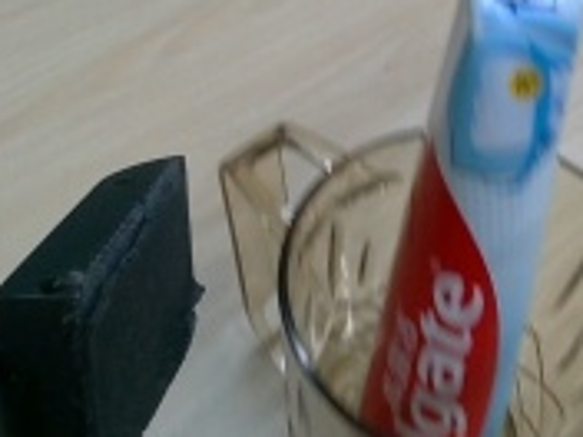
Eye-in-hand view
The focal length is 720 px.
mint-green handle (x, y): not in frame
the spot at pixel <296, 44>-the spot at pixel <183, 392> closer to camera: the spot at pixel <183, 392>
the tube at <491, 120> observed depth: 12 cm
